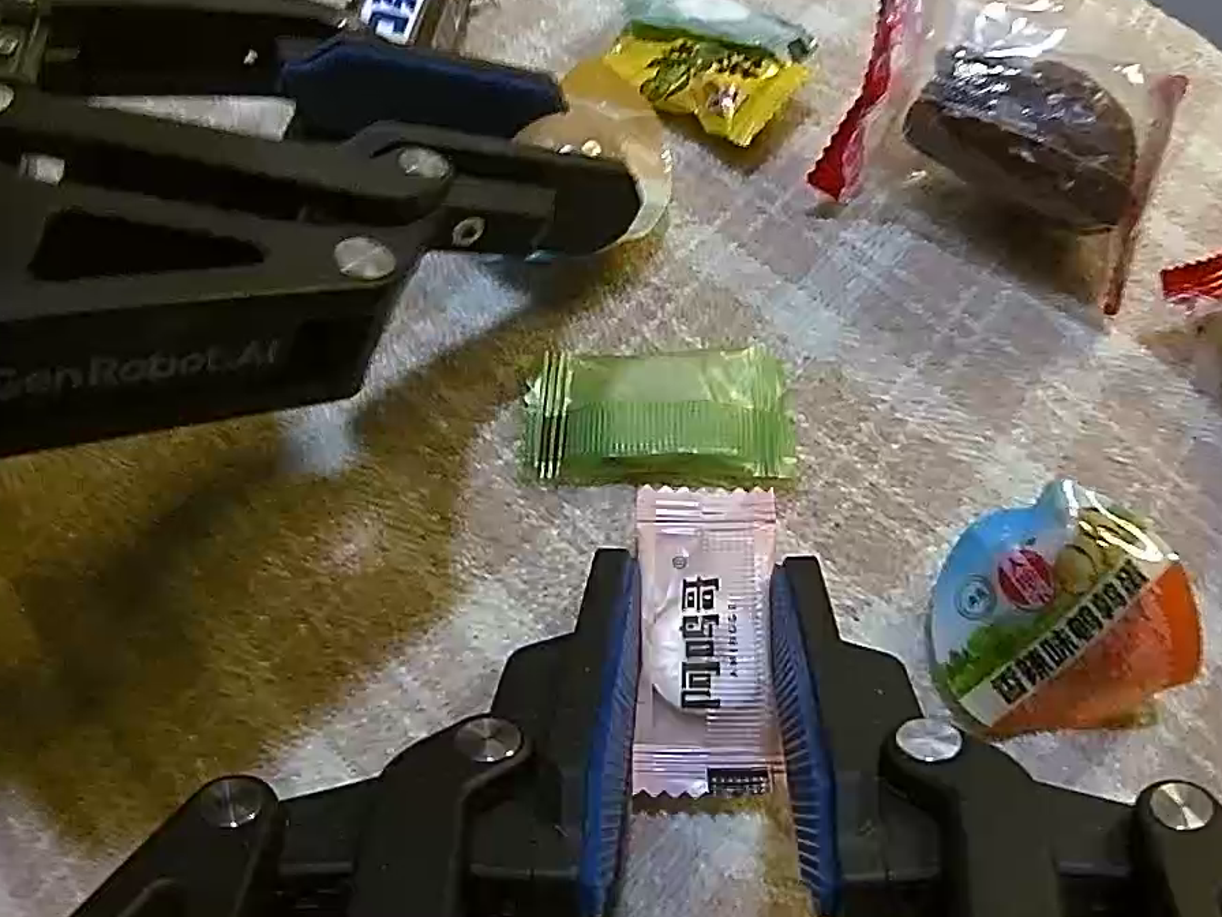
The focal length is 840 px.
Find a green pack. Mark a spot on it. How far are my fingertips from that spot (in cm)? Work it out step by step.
Where the fingertips would meet: at (700, 594), depth ~ 12.9 cm
Green pack: at (707, 412), depth ~ 14.3 cm
Forward = object depth - fingertip depth = 14.3 - 12.9 = 1.4 cm
Right of the fingertips ~ 0.1 cm
Down from the fingertips ~ -2.8 cm
Total distance = sqrt(forward**2 + right**2 + down**2) = sqrt(1.4**2 + 0.1**2 + (-2.8)**2) = 3.1 cm
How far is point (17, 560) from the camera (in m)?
0.123
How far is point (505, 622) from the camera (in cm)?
12.7
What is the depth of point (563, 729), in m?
0.081
